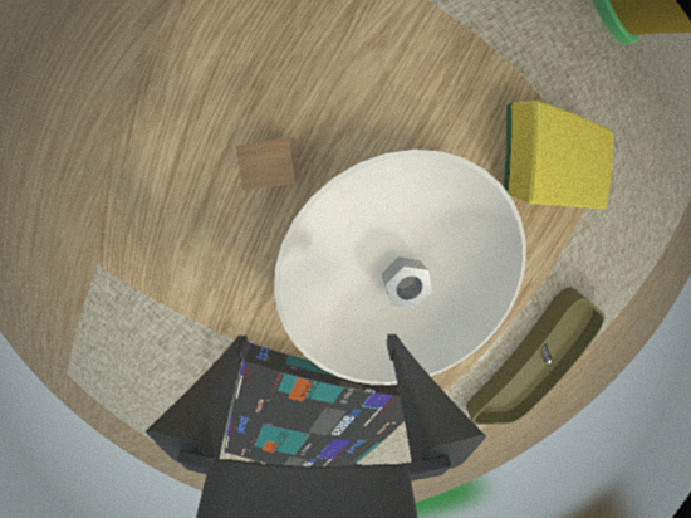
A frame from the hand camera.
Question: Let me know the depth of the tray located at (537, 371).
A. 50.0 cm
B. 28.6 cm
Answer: B.

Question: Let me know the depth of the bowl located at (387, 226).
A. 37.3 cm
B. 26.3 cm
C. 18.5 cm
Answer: C.

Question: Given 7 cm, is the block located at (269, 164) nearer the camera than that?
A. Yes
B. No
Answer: B.

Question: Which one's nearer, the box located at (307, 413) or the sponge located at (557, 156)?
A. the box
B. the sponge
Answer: B.

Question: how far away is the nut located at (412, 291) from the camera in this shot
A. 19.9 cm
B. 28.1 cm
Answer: A.

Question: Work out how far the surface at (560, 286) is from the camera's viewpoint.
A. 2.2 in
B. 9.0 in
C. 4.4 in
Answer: B.

